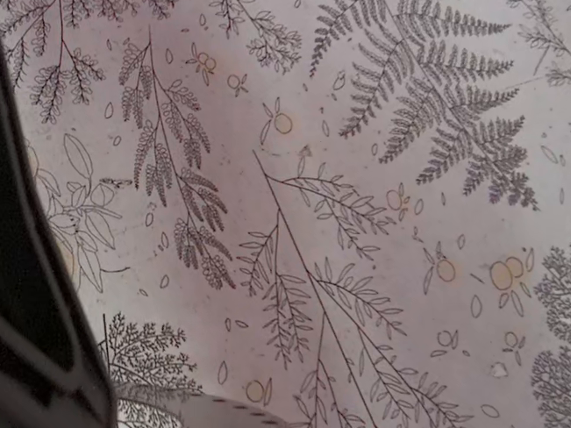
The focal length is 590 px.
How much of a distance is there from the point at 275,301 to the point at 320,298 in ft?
0.06

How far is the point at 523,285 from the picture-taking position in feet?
0.99

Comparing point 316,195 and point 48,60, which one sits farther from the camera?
point 316,195

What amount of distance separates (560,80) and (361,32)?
0.10 m

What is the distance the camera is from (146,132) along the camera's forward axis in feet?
0.82

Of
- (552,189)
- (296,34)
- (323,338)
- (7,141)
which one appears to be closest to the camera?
(7,141)

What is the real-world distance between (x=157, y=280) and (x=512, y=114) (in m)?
0.18

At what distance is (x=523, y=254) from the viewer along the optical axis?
30.6cm

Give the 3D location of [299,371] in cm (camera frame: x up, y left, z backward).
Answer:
(-5.9, -0.3, -25.5)

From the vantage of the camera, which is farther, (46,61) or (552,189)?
(552,189)

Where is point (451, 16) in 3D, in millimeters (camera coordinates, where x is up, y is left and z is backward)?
(88, -71, -322)

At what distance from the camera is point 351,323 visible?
0.27m

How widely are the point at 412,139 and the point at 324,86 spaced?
44 millimetres

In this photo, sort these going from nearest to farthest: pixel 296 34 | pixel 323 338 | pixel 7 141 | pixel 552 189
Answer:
pixel 7 141 → pixel 323 338 → pixel 296 34 → pixel 552 189

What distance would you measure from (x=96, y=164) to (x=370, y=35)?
142 millimetres

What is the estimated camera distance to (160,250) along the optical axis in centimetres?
24.2

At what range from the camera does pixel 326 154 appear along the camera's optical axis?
28.1 centimetres

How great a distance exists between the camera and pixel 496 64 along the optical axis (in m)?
0.33

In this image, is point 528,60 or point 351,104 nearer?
point 351,104

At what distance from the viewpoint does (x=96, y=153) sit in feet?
0.79

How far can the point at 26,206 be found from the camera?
77 mm

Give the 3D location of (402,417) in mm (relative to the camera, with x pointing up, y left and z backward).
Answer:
(-75, -41, -268)

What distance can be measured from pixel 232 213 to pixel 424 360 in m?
0.09
